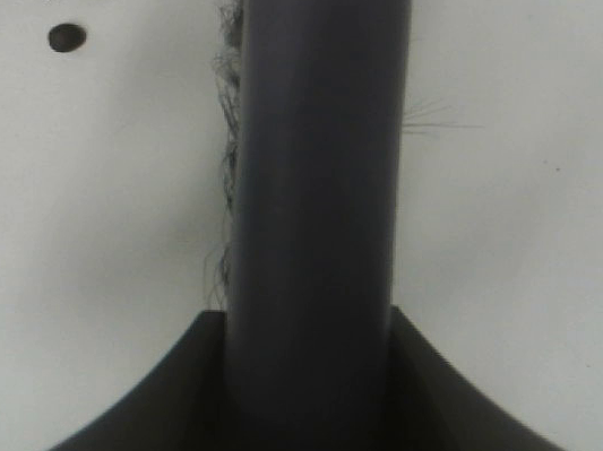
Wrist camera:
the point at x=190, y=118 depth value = 16.6 cm.
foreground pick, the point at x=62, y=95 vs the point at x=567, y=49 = The point at x=62, y=95.
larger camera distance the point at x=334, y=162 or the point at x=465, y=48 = The point at x=465, y=48.
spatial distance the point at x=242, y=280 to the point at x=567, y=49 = 15.6 cm.
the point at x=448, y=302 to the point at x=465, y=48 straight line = 8.8 cm.
